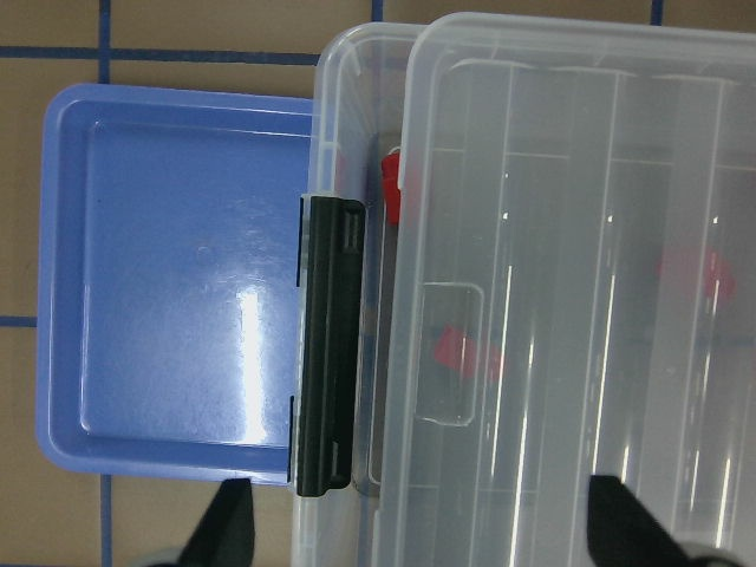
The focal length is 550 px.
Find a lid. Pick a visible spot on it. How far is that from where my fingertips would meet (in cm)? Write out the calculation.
Where the fingertips would meet: pixel (423, 482), depth ~ 16.0 cm
Lid: pixel (171, 188), depth ~ 48.7 cm
Ahead = object depth - fingertip depth = 48.7 - 16.0 = 32.7 cm
Right of the fingertips ~ -20.0 cm
Down from the fingertips ~ -14.3 cm
Straight-line distance = sqrt(ahead**2 + right**2 + down**2) = sqrt(32.7**2 + (-20.0)**2 + (-14.3)**2) = 40.9 cm
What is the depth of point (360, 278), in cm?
32.9
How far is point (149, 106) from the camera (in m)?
0.463
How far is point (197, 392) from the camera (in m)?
0.498
